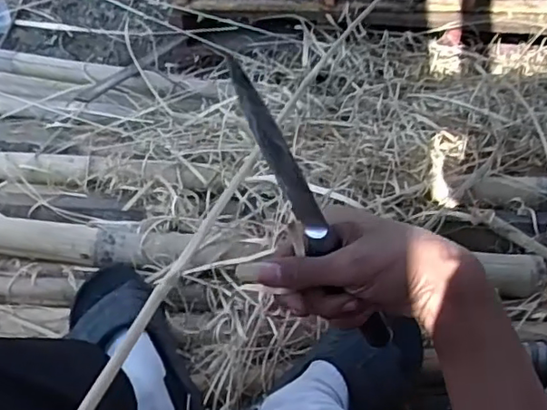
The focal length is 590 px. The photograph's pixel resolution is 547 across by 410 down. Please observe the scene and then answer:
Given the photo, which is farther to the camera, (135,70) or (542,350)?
(135,70)

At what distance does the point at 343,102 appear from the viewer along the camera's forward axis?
1029 millimetres

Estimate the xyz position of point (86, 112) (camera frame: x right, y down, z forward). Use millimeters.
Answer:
(-364, -182, 1169)

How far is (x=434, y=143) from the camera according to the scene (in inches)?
35.05

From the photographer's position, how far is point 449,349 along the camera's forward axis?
0.360m

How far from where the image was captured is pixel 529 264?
762mm

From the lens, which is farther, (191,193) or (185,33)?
(185,33)

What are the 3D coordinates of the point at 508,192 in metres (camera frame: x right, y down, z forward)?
(0.339, -0.018, 0.831)

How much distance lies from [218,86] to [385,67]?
1.131 feet

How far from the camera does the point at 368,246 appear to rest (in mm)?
345

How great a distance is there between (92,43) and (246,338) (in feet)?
3.674

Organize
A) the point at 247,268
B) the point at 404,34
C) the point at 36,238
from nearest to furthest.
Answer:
the point at 247,268, the point at 36,238, the point at 404,34

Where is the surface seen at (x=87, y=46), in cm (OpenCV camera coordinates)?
(-48.4, -41.3, 155.8)

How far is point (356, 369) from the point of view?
647 mm

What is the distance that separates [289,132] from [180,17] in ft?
1.818

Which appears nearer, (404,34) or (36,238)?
(36,238)

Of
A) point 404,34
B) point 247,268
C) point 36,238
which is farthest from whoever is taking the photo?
point 404,34

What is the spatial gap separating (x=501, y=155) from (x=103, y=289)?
61.2 centimetres

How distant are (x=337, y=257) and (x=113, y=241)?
534 mm

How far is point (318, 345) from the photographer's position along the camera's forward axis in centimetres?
70.4

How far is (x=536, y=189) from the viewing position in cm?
83.8

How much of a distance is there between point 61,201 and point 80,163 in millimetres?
114

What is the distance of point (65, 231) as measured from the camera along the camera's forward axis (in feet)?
2.702
